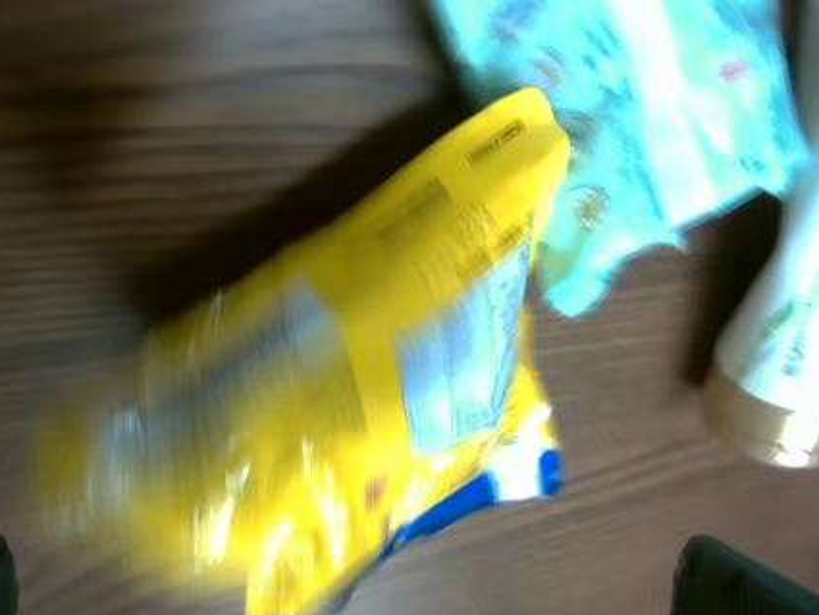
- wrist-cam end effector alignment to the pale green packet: right 2.8 in, up 2.6 in
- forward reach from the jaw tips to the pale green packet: 3.1 in
